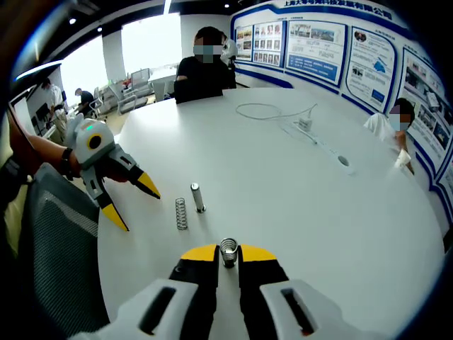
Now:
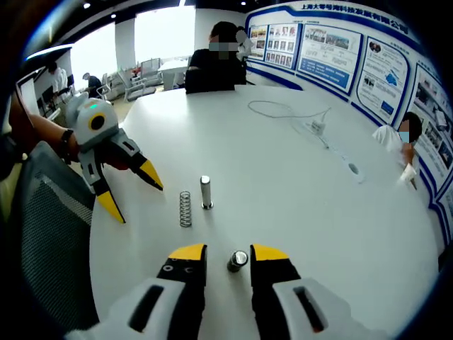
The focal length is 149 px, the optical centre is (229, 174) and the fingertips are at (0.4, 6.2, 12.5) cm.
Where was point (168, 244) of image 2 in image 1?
[169, 247]
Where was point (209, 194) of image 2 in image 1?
[200, 199]
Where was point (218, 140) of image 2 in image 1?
[208, 147]
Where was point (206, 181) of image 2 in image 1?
[195, 188]
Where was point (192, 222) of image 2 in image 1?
[188, 225]
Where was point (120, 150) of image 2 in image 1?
[118, 165]
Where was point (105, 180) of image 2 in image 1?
[107, 193]
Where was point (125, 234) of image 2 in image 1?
[129, 240]
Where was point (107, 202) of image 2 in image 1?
[110, 213]
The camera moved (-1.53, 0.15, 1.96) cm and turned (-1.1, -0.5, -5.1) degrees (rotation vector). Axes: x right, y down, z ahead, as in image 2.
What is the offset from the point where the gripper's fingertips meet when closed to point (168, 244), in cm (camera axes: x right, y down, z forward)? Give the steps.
Match in image 1: (169, 247)
Lens distortion: too large to triangulate
Depth ≈ 16.6 cm
Right of the camera ≈ -7.8 cm
Down from the camera ≈ 9.1 cm
From the fingertips = (right, down, depth) - fingertips = (-7.8, 9.1, 16.6) - (0.4, 6.2, 12.5) = (-8.2, 2.9, 4.1) cm
Between the fingers? no
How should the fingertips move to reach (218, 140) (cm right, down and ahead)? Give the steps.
Match in image 1: (208, 147)
Lens distortion: small
With the camera's turn undone = (208, 147) rotated by (1.1, 0.5, 5.1) degrees = (212, 142)
Parallax in x = 212 - 218 = -6 px, too small to triangulate
Depth ≈ 32.4 cm
Right of the camera = (x - centre x) × depth / focal length = (218 - 229) × 32.4 / 149 = -2.4 cm
Down from the camera = (y - centre y) × depth / focal length = (140 - 174) × 32.4 / 149 = -7.4 cm
From the fingertips = (right, down, depth) - fingertips = (-2.4, -7.4, 32.4) - (0.4, 6.2, 12.5) = (-2.8, -13.6, 19.9) cm
Between the fingers? no
